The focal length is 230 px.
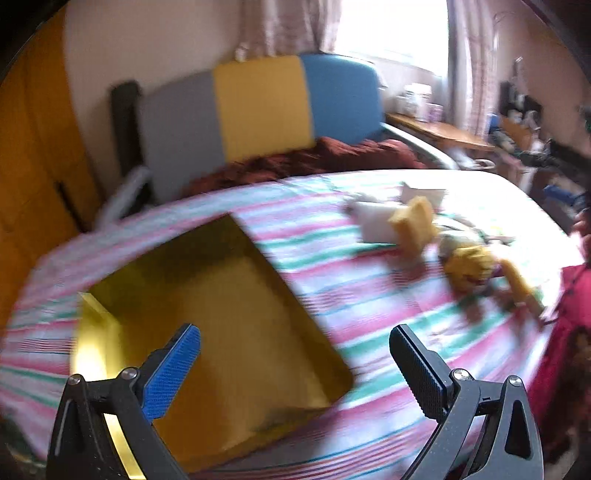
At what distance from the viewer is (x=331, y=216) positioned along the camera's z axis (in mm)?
374

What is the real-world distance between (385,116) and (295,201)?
1.151 meters

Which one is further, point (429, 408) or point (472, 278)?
point (472, 278)

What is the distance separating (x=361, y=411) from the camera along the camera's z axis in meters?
0.165

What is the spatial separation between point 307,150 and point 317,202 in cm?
52.0

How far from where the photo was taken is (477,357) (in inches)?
6.95

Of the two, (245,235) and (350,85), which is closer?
(245,235)

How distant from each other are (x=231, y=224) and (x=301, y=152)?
61.8cm

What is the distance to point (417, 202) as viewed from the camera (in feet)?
0.893

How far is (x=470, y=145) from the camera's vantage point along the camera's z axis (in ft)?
2.592

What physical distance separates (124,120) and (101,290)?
967 mm

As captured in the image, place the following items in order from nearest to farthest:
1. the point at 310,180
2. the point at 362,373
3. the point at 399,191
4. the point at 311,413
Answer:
the point at 311,413, the point at 362,373, the point at 399,191, the point at 310,180

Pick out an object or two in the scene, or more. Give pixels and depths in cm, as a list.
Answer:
- shallow gold tin tray (222, 318): 25.1 cm
- yellow scrubber (469, 266): 22.5 cm
- white block (373, 225): 30.0 cm
- yellow sponge (414, 225): 26.5 cm

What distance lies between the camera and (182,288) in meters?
0.288

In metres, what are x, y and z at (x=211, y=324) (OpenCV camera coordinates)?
(-0.097, 0.077, 0.247)

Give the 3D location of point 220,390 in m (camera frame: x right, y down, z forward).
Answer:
(-0.073, 0.131, 0.191)

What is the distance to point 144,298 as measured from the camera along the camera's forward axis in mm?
279

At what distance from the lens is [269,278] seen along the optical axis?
0.913 ft
